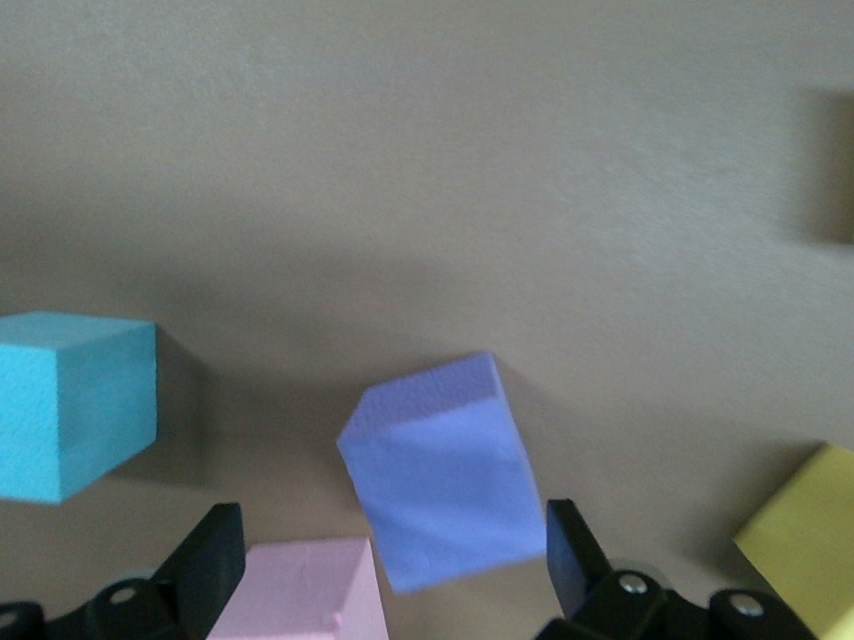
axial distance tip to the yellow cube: 0.03 meters
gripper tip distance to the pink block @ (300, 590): 0.08 meters
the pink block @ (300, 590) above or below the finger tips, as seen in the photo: Below
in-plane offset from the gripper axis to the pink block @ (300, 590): Left 0.04 meters; down 0.06 meters
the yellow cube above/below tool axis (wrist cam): Down 0.03 meters
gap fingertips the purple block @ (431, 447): 0.02 meters
